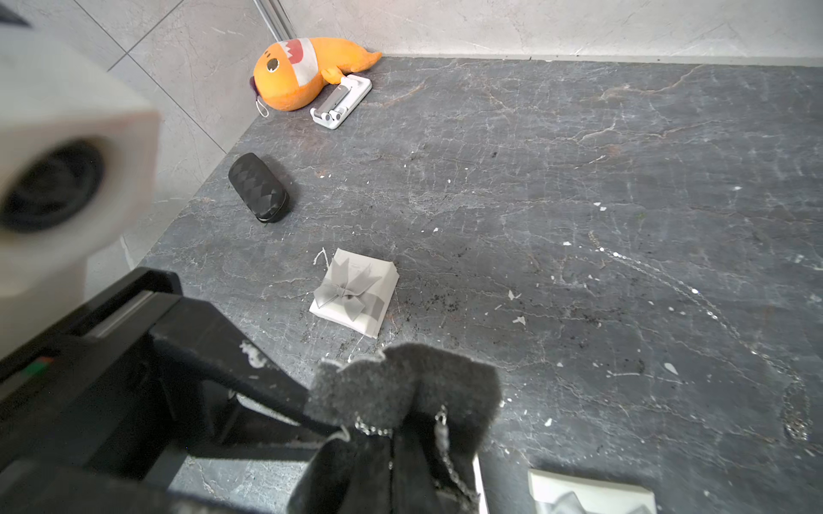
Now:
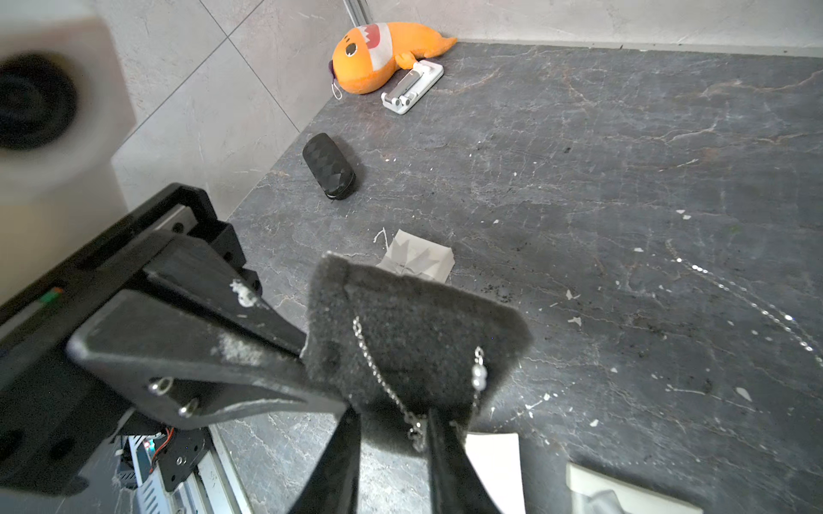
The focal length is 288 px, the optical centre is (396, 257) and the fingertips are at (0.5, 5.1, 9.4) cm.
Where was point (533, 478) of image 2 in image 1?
[498, 493]
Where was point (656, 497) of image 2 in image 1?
[611, 488]
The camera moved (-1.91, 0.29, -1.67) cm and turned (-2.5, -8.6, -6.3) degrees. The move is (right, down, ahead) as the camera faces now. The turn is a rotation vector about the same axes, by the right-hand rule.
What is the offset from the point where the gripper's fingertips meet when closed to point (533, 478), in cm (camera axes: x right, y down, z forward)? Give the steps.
In image 1: (498, 493)
Lens distortion: small
Without the rotation = (498, 493) rotated by (2.5, 8.6, 6.3) degrees = (518, 498)
Parallax in y = 498 - 478 = 20 px
Pixels from centre = 498 - 257 = 241 px
Depth = (focal length * move down - pixels from centre * move ahead) / parallax = (288 * 0.29 - 241 * (-1.67)) / 20 = (83.52 - (-402.47)) / 20 = 485.99 / 20 = 24.3 cm
Right of the camera ≈ 11.6 cm
Down from the camera ≈ 17.4 cm
From the fingertips = (right, down, depth) - fingertips = (11.6, 17.4, 24.3) - (0.5, 5.1, 9.4) = (11.1, 12.3, 14.9) cm
Between the fingers? no
